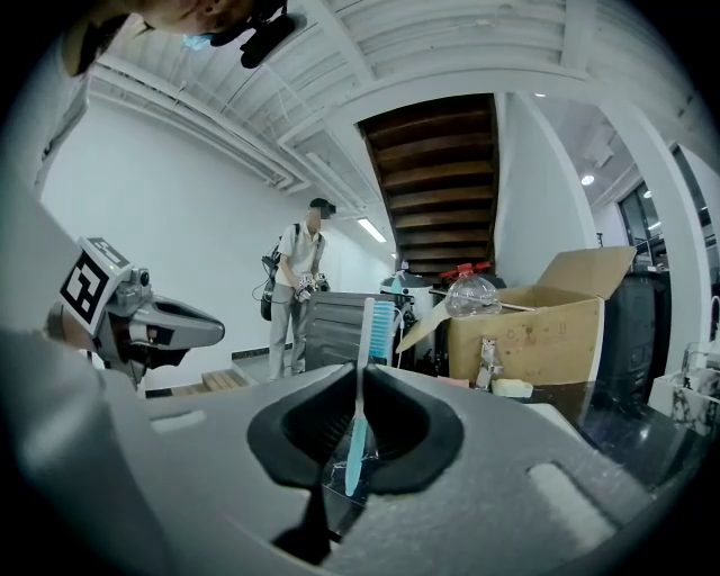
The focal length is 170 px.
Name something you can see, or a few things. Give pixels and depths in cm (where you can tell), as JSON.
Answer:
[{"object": "cardboard box", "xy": [540, 321]}, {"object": "person", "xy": [295, 295], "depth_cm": 121.1}, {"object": "teal toothbrush", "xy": [361, 388], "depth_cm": 9.7}]

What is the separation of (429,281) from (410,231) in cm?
90.7

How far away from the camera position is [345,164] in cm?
190.8

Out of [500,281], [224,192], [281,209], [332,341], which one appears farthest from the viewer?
[281,209]

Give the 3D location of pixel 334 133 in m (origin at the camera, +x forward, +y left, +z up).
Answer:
(1.265, 0.237, 1.364)

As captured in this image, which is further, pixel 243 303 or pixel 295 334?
pixel 243 303

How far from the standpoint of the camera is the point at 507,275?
1486 mm

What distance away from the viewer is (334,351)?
86.1 centimetres

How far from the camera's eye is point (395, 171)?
1611 millimetres

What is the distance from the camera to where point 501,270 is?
5.583ft

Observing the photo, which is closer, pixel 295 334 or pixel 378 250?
pixel 295 334

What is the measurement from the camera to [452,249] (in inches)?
79.27

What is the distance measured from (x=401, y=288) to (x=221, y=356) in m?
1.912

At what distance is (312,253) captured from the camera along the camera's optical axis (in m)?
1.381

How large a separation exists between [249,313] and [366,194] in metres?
2.305

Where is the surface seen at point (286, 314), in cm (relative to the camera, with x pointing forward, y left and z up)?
(123.2, 56.8, -25.2)

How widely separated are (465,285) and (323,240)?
1.194m

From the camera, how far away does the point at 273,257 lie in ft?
4.470
